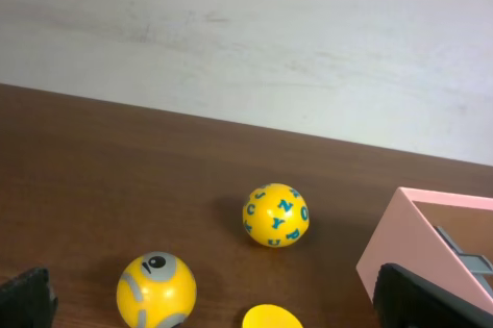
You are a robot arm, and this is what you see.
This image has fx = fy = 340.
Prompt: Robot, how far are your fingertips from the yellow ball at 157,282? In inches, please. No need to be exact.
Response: 6

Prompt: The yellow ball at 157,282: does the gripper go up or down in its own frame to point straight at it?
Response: down

